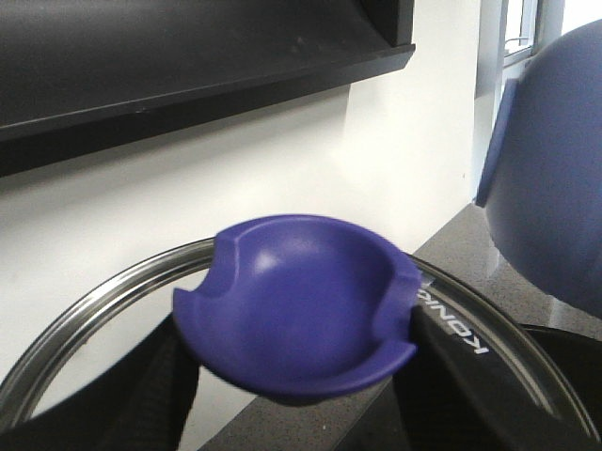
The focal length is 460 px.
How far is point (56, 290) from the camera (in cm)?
29.3
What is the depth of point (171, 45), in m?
0.27
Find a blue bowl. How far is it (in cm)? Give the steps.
Location: (297, 314)
Endpoints: (174, 297), (409, 316)
Size in pixels = sqrt((409 - 174)^2 + (316 - 297)^2) = 236 px
Physical size: about 5.4 cm
Depth = focal length * physical size / size in pixels = 460 * 5.4 / 236 = 10.5 cm
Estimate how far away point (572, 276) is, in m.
0.26
